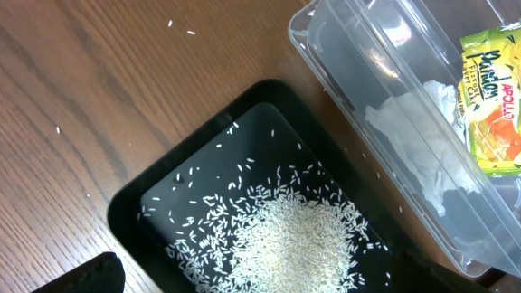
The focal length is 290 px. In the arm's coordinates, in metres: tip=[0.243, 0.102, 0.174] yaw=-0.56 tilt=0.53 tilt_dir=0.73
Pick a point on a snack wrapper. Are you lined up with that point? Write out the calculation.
Snack wrapper: pixel (497, 89)
Spot straight below the gripper: (222, 209)
Offset right in the image ≈ 0.233 m
Offset up in the image ≈ 0.110 m
Image right, in the arm's axes = (cos(yaw), sin(yaw)) = (cos(-0.56), sin(-0.56)) = (0.847, -0.531)
Image up, in the arm's axes = (-sin(yaw), cos(yaw)) = (0.531, 0.847)
Move = offset right · image right + offset up · image up = 0.233 · (0.847, -0.531) + 0.110 · (0.531, 0.847) = (0.256, -0.031) m
Goal = tip + move = (0.243, 0.102) + (0.256, -0.031) = (0.499, 0.071) m
Distance to move = √(0.256² + (-0.031)²) = 0.258 m
Lined up (within 0.02 m)? 0.258 ≥ 0.02, so no
